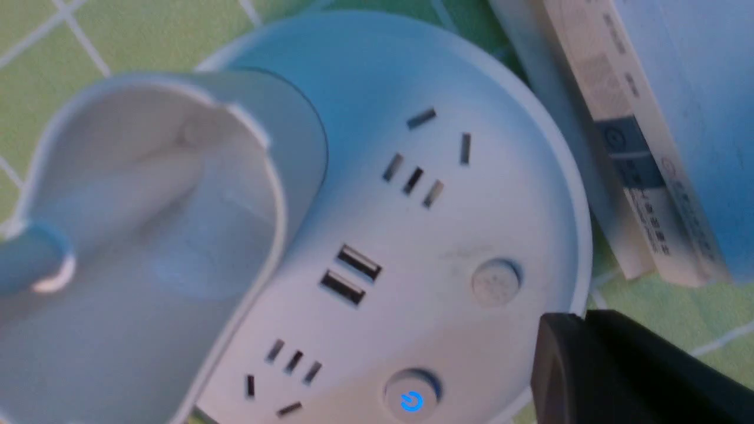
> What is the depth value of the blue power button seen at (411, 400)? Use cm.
roughly 15.5 cm
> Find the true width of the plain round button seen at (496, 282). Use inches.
roughly 0.5 in
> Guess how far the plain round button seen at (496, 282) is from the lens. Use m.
roughly 0.143 m
